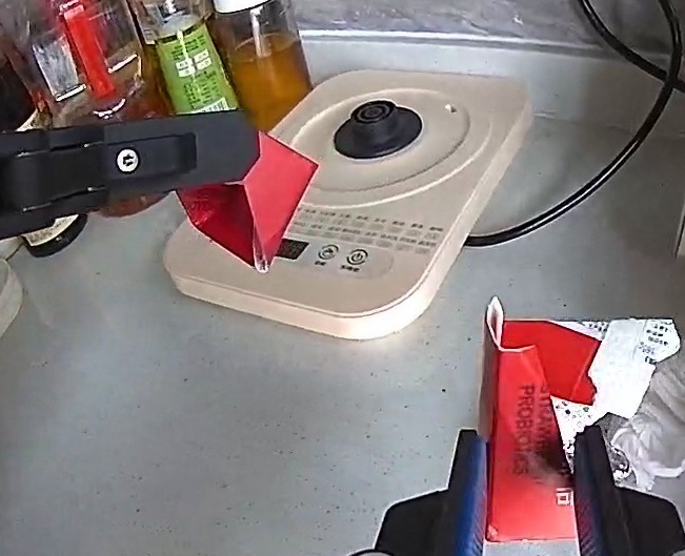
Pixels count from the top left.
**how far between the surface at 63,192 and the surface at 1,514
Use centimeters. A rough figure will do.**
27 centimetres

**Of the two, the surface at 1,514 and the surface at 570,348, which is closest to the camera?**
The surface at 570,348

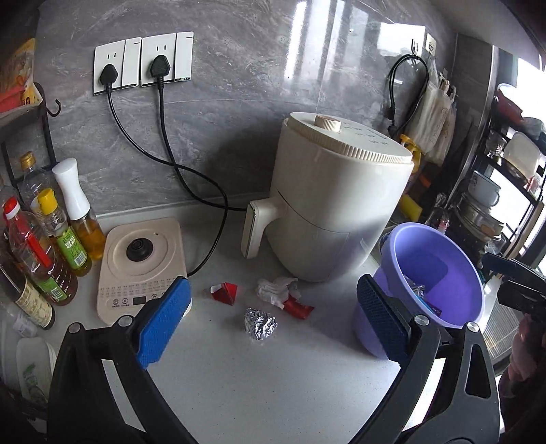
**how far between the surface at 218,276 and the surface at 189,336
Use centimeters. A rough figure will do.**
12 centimetres

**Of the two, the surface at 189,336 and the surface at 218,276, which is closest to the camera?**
The surface at 189,336

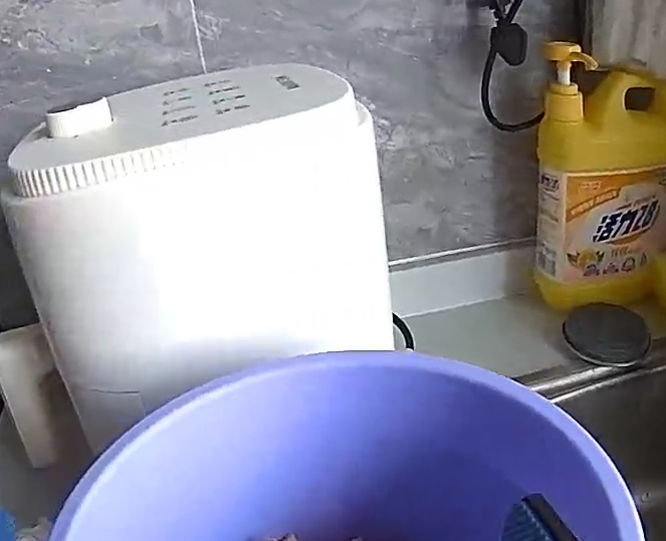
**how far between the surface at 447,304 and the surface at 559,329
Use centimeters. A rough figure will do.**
11 centimetres

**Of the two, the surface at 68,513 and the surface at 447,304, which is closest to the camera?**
The surface at 68,513

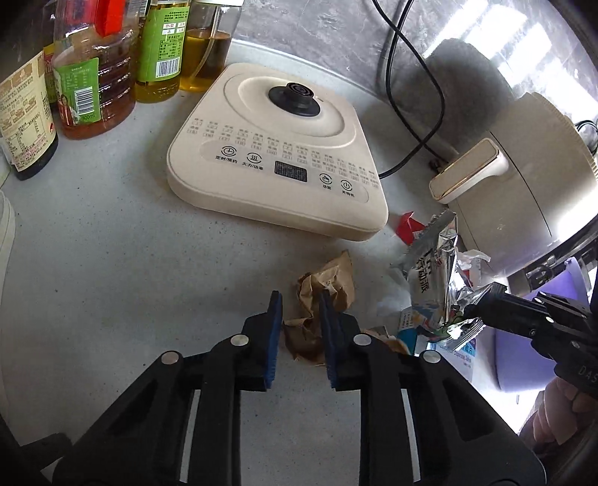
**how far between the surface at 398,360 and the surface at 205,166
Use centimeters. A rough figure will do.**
14 centimetres

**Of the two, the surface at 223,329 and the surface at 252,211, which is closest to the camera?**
The surface at 223,329

